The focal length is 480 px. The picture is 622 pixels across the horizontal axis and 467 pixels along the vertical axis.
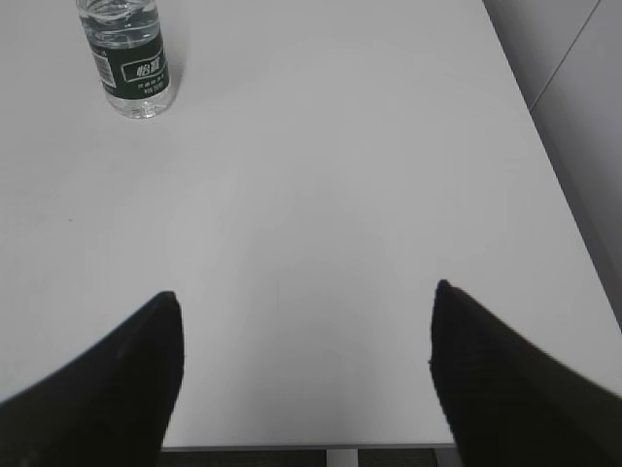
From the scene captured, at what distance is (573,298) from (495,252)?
0.067m

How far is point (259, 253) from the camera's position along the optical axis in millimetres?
376

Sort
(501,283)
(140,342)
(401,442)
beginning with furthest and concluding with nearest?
(501,283), (401,442), (140,342)

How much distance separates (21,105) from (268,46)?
0.252m

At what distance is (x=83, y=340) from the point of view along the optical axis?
0.323 meters

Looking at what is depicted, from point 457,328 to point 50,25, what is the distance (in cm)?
56.2

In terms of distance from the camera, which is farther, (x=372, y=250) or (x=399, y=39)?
(x=399, y=39)

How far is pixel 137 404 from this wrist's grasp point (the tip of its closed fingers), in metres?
0.045

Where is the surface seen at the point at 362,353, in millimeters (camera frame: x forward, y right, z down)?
(337, 34, 97)

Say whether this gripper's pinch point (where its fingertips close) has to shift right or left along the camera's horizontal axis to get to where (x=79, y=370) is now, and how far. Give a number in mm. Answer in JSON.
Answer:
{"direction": "left", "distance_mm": 39}

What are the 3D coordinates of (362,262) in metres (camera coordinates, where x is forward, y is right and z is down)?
(0.381, 0.040, 0.037)

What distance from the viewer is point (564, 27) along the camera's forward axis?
0.518m

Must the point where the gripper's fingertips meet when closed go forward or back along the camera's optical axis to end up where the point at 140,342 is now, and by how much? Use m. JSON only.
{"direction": "back", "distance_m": 0.029}

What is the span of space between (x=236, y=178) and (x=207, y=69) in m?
0.150

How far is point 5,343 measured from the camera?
31.6cm

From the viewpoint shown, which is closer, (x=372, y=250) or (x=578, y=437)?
(x=578, y=437)

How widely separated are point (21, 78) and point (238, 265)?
0.969ft

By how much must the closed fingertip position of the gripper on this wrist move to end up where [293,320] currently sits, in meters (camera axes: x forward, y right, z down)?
(0.225, -0.013, 0.051)

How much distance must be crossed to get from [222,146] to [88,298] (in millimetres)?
173

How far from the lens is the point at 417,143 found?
467mm

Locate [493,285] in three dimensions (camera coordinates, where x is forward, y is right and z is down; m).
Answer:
(0.381, 0.143, 0.055)

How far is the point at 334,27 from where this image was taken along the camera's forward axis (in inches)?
22.25

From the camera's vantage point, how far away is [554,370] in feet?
0.267

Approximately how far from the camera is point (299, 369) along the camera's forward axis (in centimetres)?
32.6

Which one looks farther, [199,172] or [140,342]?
[199,172]

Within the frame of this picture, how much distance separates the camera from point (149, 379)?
0.096 metres

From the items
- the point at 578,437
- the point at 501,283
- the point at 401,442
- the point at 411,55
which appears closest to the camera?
the point at 578,437
